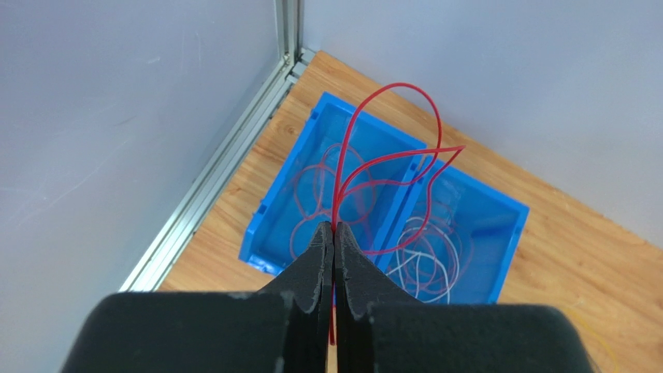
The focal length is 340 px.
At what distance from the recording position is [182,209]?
539 millimetres

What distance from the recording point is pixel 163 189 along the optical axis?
469 mm

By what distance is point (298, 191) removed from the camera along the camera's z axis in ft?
1.69

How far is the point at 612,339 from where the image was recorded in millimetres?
529

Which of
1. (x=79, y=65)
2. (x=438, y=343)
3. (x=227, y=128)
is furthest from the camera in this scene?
(x=227, y=128)

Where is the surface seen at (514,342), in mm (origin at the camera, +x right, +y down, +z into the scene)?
(16, 14, 30)

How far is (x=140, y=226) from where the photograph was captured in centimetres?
46.0

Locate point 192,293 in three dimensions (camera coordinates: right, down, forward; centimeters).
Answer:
(-1.4, 1.0, 3.3)

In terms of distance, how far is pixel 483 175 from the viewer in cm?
56.1

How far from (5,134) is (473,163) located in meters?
0.57

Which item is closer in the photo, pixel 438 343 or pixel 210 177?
pixel 438 343

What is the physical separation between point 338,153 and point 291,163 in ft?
0.45

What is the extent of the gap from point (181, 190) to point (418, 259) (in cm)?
38.1

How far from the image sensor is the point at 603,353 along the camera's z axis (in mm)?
523

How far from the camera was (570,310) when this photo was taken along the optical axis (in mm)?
531

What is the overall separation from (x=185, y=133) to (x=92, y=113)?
0.16 meters

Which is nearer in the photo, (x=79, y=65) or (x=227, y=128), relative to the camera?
(x=79, y=65)

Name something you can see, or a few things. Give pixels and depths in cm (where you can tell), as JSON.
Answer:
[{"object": "red cable", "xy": [337, 203]}, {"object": "blue bin", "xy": [510, 249], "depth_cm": 42.1}]
